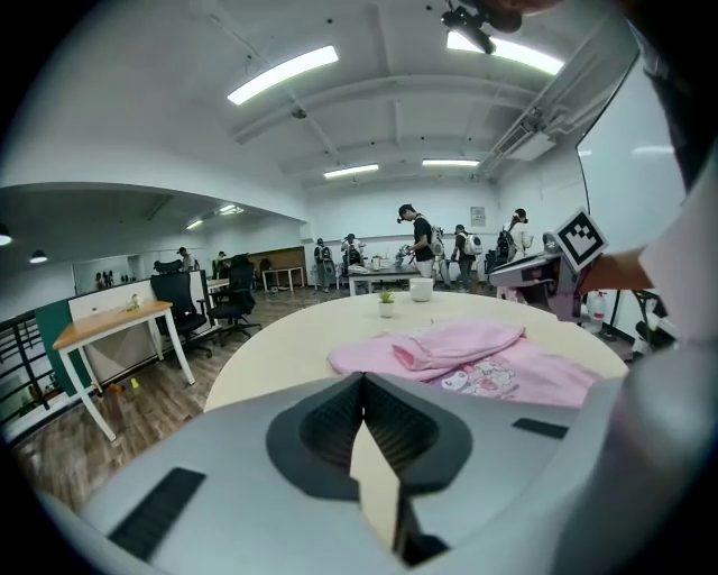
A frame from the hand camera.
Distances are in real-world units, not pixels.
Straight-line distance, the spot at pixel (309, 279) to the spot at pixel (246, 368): 17.8 ft.
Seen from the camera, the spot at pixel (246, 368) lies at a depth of 1.0 ft.
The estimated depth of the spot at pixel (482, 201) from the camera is 12.6 ft.
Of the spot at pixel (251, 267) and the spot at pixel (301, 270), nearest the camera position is the spot at pixel (251, 267).
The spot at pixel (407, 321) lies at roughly 1.6 ft from the camera.
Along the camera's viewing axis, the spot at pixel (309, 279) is 18.1 ft out.
